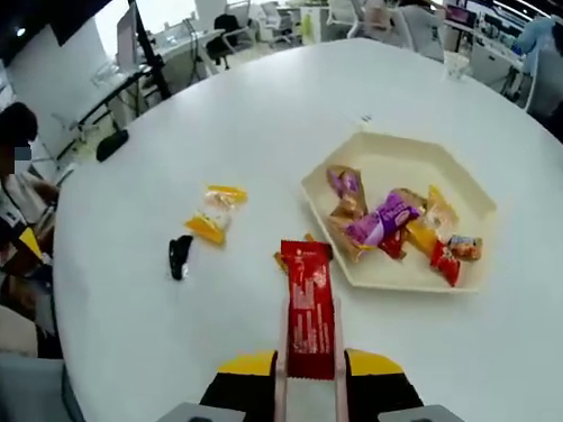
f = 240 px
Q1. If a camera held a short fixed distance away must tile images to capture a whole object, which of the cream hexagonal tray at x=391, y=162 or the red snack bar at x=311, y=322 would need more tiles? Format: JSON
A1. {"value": "the cream hexagonal tray"}

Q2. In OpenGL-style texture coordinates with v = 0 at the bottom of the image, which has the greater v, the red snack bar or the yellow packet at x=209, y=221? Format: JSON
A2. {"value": "the yellow packet"}

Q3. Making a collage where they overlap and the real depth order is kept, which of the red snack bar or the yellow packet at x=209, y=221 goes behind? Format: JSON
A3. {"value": "the yellow packet"}

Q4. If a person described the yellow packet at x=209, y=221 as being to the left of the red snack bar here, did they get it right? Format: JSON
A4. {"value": "yes"}

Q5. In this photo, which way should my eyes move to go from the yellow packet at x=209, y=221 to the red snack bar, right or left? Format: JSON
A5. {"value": "right"}

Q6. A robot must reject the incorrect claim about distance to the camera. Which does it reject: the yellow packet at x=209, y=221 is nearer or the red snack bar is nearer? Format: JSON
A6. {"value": "the yellow packet is nearer"}

